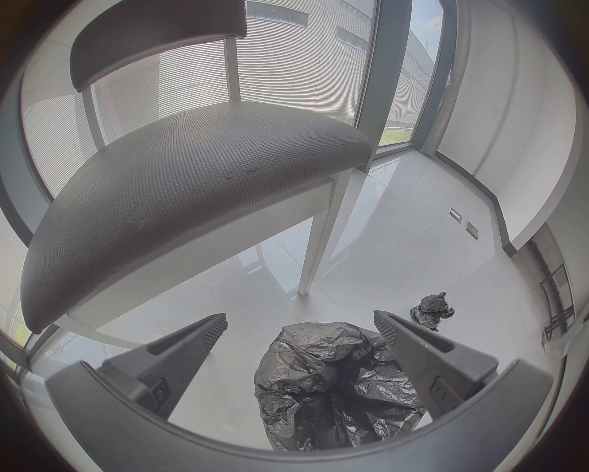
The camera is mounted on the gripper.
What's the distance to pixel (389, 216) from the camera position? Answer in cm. Its depth is about 73.1 centimeters.
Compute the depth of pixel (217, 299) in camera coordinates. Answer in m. 0.442 meters from the camera.
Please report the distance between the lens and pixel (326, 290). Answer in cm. The depth is 49.1 centimeters.
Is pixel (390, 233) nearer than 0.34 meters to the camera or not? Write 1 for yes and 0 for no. 0
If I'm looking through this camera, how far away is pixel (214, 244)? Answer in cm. Close to 12.3 centimeters.
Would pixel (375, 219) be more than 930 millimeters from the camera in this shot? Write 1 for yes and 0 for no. 0
